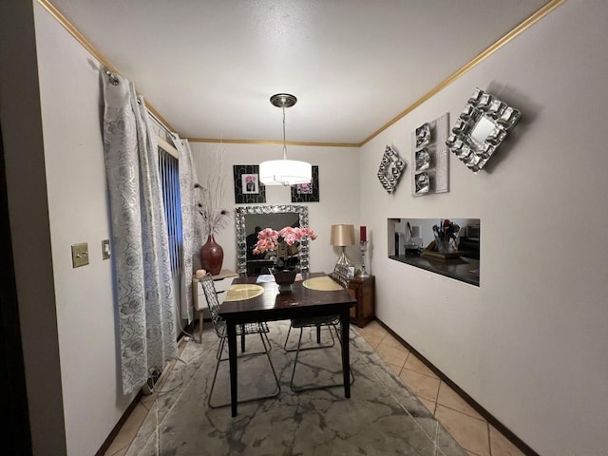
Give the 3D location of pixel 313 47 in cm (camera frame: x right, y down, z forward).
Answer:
(6, -111, 156)

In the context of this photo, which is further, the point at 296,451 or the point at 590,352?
the point at 296,451

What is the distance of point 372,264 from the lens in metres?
3.43

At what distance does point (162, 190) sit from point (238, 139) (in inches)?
53.9

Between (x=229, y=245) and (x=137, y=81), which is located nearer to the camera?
(x=137, y=81)

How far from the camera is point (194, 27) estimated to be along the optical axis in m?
1.37

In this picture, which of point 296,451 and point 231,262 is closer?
point 296,451

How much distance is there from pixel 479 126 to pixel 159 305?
2578 mm

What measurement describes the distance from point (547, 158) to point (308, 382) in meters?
2.22

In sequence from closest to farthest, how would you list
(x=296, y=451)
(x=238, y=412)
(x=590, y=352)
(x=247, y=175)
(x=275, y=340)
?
(x=590, y=352), (x=296, y=451), (x=238, y=412), (x=275, y=340), (x=247, y=175)

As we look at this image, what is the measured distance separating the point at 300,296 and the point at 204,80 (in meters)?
1.80

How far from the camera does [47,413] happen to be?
48.3 inches

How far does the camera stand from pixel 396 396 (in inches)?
76.4

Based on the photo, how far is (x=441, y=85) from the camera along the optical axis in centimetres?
204

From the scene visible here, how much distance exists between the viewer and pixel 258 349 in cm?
274

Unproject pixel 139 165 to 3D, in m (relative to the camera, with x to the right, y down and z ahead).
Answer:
(-1.21, -0.46, 1.86)

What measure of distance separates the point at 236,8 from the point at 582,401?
2.52 meters

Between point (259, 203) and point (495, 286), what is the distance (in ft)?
9.13

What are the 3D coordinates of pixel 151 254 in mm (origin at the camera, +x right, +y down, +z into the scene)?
(-1135, 195, 1895)

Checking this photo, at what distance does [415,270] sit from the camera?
8.21ft

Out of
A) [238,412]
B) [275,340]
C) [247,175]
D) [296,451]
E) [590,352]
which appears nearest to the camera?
[590,352]

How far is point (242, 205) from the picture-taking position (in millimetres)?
3555

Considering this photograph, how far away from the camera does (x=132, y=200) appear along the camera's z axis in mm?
1670
